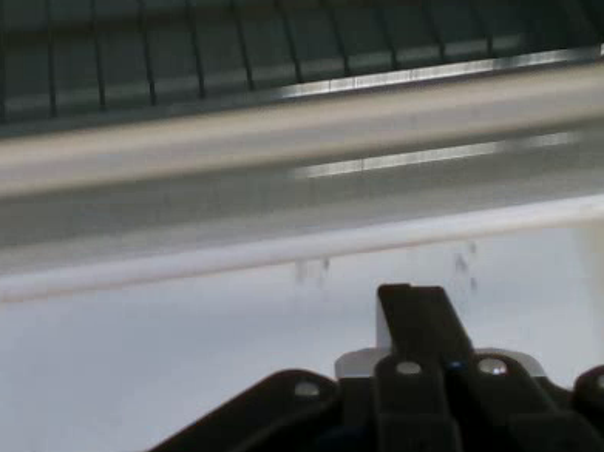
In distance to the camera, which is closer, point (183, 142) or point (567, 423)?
point (567, 423)

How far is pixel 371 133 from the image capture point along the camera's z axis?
1.394 feet

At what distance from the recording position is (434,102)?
422 mm

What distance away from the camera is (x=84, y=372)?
0.41 metres

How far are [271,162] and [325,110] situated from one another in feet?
0.11

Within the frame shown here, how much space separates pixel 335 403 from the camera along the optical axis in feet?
0.43

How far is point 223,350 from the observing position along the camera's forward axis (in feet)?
1.35

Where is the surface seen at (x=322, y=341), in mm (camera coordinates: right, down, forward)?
(9, 51, 413)

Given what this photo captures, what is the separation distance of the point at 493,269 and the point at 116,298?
6.80 inches

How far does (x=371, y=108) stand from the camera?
418 mm

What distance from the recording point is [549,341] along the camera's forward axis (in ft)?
1.36

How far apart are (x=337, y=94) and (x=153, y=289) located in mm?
122

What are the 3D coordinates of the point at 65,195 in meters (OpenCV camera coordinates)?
(-0.107, -0.014, 0.417)

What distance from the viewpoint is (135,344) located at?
413 mm

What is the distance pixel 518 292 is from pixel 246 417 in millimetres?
319

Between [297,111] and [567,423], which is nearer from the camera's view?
[567,423]

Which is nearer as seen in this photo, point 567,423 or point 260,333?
point 567,423
